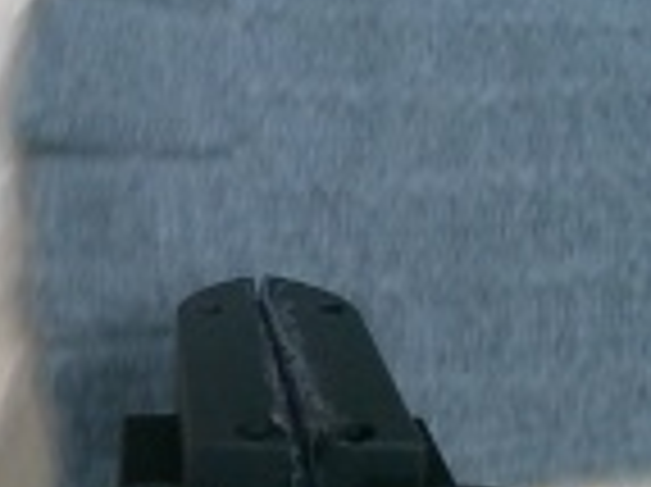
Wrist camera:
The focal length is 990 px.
How far away from the viewer does point (616,425) sit?
a. 0.070 m
b. 0.132 m
b
Say whether point (635,147) is located less than 0.4 m from the camera that shot this.
a. Yes
b. No
a
Say whether point (257,248) is located less than 0.063 m from the camera that shot this.
a. Yes
b. No
b
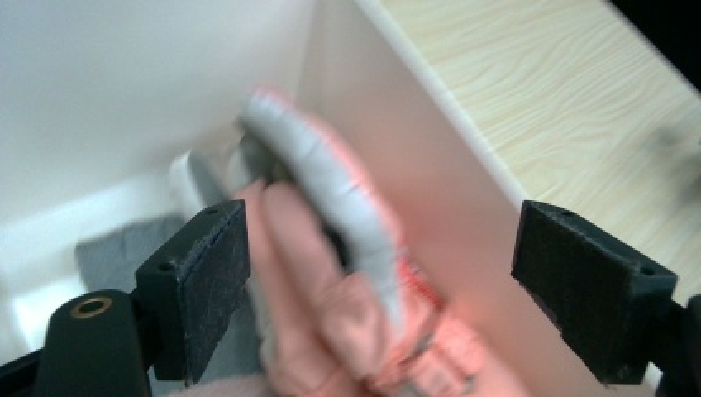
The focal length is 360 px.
How far away from the viewer does point (452,73) sit?
a. 2.204 m
b. 0.378 m
c. 0.680 m
d. 1.224 m
b
Say whether point (123,237) is located less than 0.1 m from the camera that shot this.
a. Yes
b. No
b
Say whether point (470,81) is located less than 0.7 m from the camera that shot this.
a. Yes
b. No
a
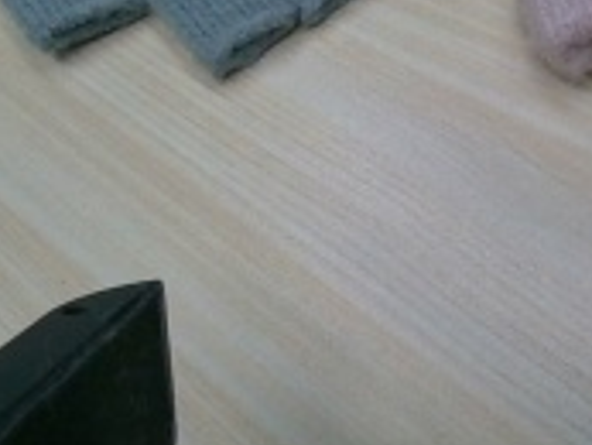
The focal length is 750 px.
How far away from the viewer does point (155,152) sit?
a. 0.085 m
b. 0.176 m
b
Say whether point (309,59) is located less than 0.08 m from the camera that shot this.
a. No
b. Yes
a
Say whether point (515,231) is located less than 0.06 m from the camera that shot this.
a. No
b. Yes
a
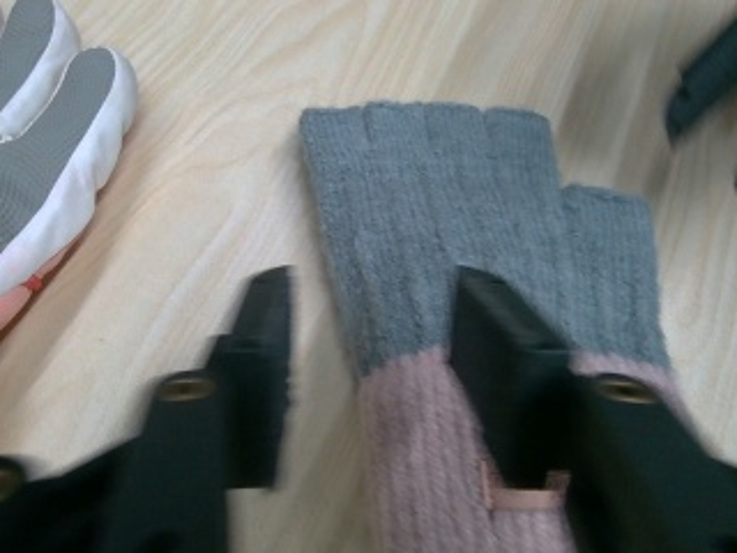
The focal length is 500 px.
How far away from the viewer does point (81,148) sit?
a. 0.150 m
b. 0.077 m
a
Say whether point (201,95) is located less than 0.09 m from the camera that shot this.
a. Yes
b. No
b
Say whether point (682,448) is located less than 0.042 m from the camera that shot this.
a. Yes
b. No
b
